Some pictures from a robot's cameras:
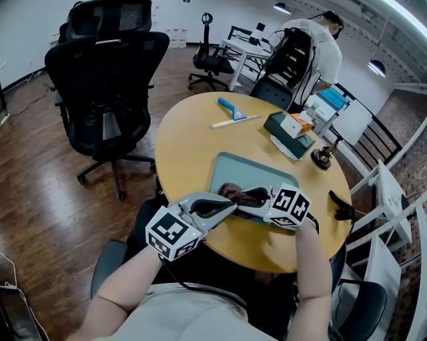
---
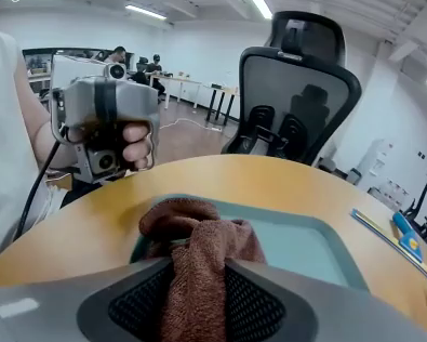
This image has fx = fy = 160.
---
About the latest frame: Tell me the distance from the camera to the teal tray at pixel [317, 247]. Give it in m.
0.178 m
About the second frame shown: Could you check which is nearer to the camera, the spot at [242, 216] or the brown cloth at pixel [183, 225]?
The brown cloth at pixel [183, 225]
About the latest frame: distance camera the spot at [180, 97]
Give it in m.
4.643 m
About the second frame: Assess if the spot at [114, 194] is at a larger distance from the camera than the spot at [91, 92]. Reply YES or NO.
YES
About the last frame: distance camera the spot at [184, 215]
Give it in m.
0.119 m
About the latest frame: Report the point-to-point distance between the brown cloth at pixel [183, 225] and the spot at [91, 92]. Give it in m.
0.103 m
